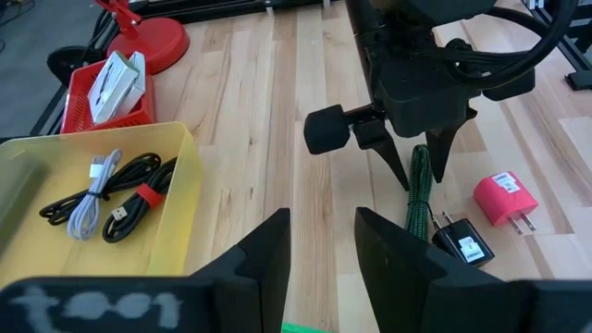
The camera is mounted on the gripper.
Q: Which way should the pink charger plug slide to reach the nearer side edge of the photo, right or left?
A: right
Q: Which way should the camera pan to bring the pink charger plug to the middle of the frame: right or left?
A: right
